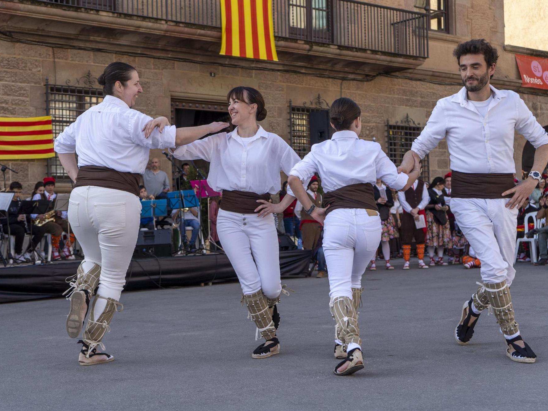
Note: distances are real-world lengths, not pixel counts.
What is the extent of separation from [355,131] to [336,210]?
572mm

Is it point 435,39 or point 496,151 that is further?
point 435,39

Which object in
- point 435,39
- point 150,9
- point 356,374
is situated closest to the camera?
point 356,374

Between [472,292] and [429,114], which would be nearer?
[472,292]

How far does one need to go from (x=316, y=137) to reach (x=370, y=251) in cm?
837

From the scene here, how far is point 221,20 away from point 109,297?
462 inches

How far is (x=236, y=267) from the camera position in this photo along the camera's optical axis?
195 inches

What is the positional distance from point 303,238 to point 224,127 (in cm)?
825

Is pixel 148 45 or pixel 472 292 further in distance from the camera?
pixel 148 45

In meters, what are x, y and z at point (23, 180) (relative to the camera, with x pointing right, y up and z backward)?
(-4.79, 0.47, -13.74)

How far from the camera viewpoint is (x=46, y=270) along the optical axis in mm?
9404

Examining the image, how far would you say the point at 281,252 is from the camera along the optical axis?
12012mm

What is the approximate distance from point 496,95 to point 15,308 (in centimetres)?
631

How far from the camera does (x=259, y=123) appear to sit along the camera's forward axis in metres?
16.9

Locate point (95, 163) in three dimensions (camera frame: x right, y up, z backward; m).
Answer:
(-1.13, 0.26, -4.55)

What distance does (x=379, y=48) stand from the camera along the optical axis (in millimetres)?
18830

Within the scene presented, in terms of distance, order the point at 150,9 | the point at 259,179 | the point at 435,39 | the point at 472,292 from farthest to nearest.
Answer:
the point at 435,39, the point at 150,9, the point at 472,292, the point at 259,179

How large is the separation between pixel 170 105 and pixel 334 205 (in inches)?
470

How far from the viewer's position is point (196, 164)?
17.8 metres

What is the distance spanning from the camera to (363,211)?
4.38 metres

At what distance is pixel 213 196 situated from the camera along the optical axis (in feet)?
42.8

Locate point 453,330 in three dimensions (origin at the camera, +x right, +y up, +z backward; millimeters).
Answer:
(1425, -989, -5767)

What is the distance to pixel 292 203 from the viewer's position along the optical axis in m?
14.3
